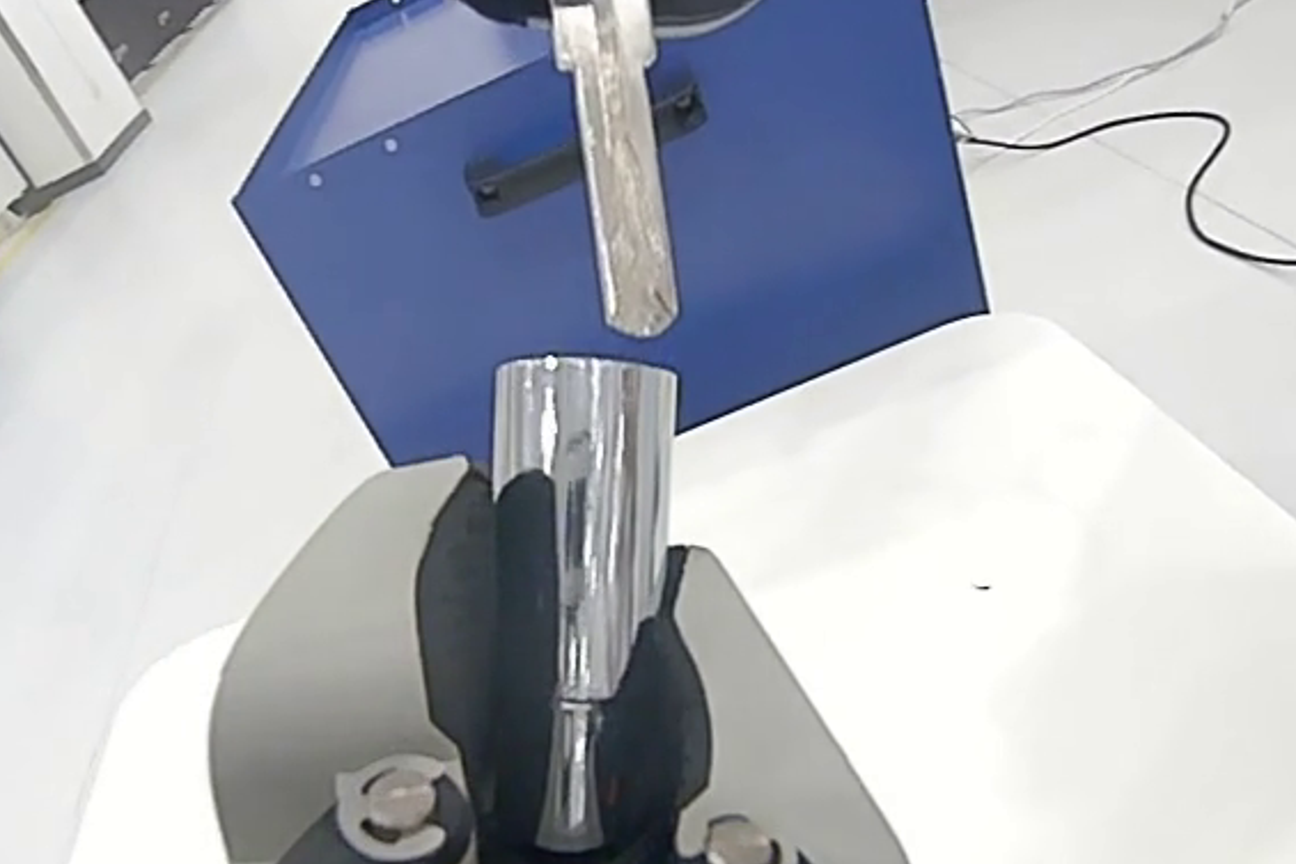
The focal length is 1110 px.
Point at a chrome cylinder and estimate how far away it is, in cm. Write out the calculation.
Position in the image: (583, 425)
Edge pixels: (583, 356), (583, 849)
Size in pixels = 849 - 356 = 493 px
Real size ≈ 5.3 cm
Depth = focal length * real size / size in pixels = 1110 * 5.3 / 493 = 11.9 cm
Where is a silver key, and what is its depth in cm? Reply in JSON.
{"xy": [604, 37], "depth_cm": 11.3}
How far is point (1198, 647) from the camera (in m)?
0.406
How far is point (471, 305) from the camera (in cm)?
67.2
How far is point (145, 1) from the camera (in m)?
6.908
